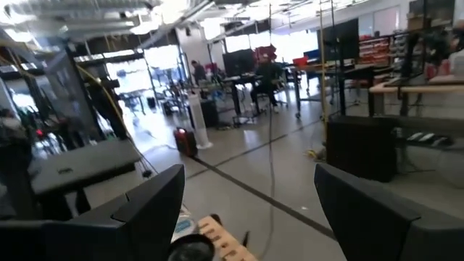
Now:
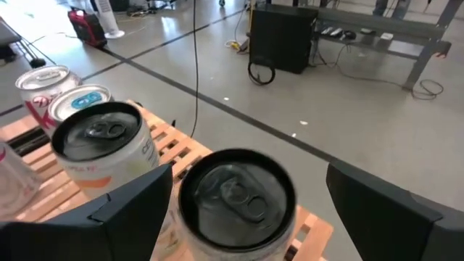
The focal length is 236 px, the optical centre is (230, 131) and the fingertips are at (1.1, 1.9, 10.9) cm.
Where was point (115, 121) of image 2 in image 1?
[198, 248]
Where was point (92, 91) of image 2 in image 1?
[186, 217]
